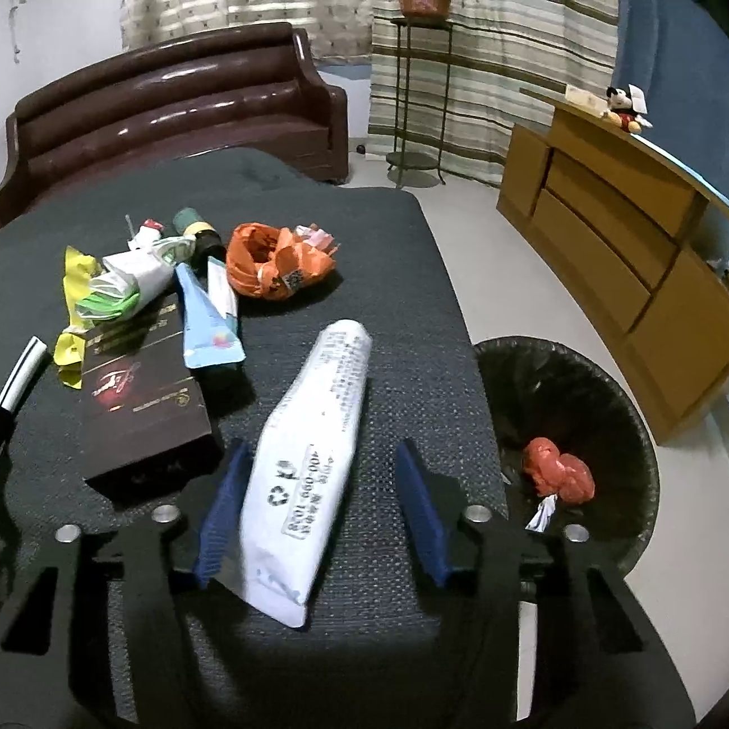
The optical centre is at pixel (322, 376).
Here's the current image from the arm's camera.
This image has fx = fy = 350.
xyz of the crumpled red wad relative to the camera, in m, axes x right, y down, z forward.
(0.223, 0.102, 0.271)

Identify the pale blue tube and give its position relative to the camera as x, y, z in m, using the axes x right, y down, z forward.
(-0.044, -0.014, 0.122)

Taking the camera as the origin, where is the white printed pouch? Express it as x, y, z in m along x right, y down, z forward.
(-0.004, 0.026, 0.087)

